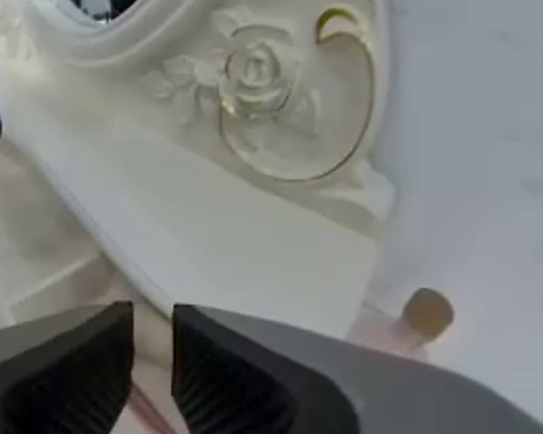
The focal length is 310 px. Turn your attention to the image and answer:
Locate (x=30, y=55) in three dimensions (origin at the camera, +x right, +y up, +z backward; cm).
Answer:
(-36.7, 25.3, -35.3)

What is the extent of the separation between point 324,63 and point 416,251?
165 mm

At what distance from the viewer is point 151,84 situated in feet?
0.89

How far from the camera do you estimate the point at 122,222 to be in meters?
0.20

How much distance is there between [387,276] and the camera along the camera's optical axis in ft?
0.96

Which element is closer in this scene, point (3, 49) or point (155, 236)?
point (155, 236)

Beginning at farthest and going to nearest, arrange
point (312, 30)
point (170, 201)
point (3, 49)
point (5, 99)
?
point (3, 49) > point (5, 99) > point (170, 201) > point (312, 30)

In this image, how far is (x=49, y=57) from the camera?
1.042 feet

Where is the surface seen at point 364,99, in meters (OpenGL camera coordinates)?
(0.061, 0.071, -0.199)

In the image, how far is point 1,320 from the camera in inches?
7.66

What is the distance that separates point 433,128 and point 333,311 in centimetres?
14.0

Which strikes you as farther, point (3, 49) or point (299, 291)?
point (3, 49)

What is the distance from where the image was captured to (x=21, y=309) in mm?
154

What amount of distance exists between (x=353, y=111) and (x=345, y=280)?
0.357ft

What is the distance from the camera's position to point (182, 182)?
0.845 ft

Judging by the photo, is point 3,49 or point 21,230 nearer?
point 21,230

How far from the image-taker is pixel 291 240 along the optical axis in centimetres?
23.8

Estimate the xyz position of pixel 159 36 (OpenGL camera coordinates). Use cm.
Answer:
(-8.7, 15.3, -22.8)

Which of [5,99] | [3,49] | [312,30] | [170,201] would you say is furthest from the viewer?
[3,49]

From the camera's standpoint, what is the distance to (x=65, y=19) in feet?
0.96

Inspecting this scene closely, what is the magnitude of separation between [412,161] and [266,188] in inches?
4.46

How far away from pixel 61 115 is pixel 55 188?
141 millimetres

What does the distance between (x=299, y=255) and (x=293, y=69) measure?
125mm
